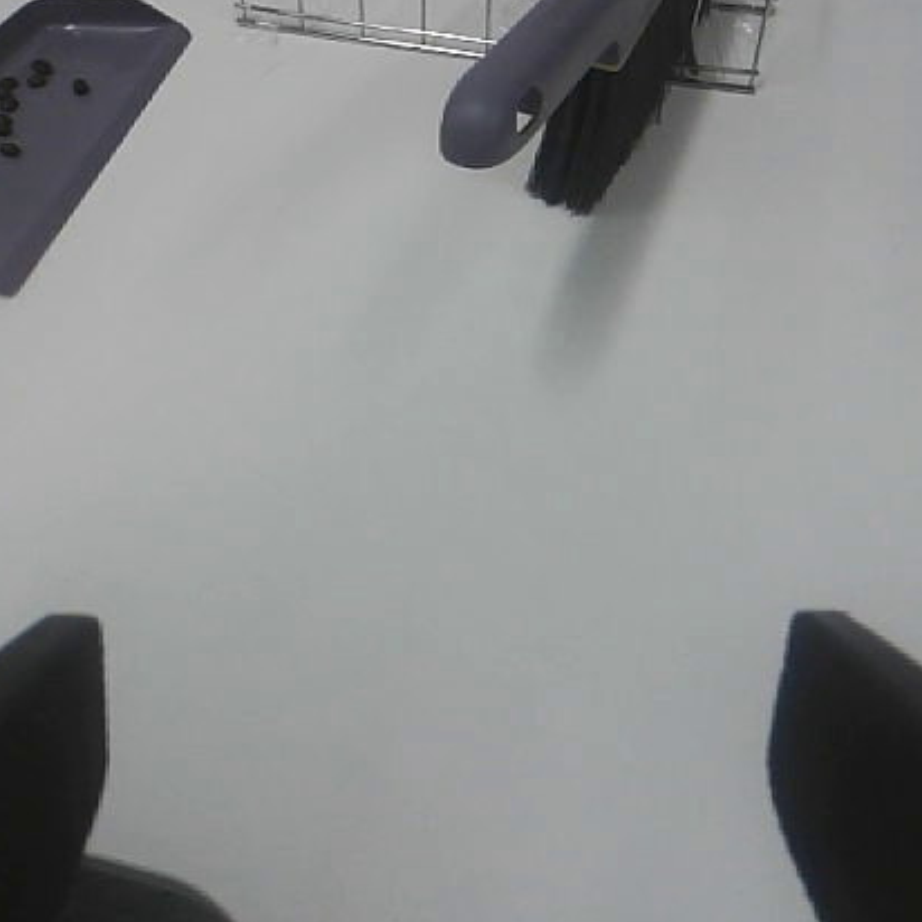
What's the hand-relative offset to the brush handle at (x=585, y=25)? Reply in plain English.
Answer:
For the jaws to reach the brush handle at (x=585, y=25), they need to travel 6.3 centimetres right, 5.2 centimetres up and 35.0 centimetres forward.
